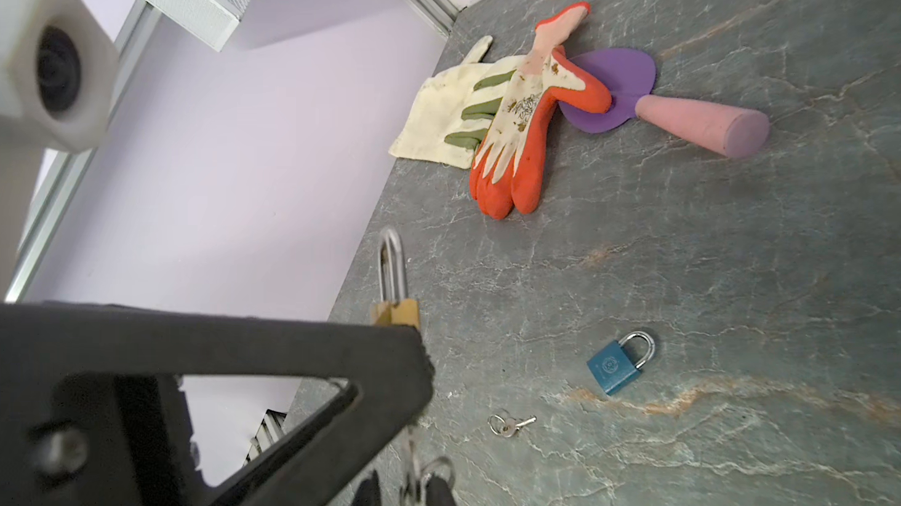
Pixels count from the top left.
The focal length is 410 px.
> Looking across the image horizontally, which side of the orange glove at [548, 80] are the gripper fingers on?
left
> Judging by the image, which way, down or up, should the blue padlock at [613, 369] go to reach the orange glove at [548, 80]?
up
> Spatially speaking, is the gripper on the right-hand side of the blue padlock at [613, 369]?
nope
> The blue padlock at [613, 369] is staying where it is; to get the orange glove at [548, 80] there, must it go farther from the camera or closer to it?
closer
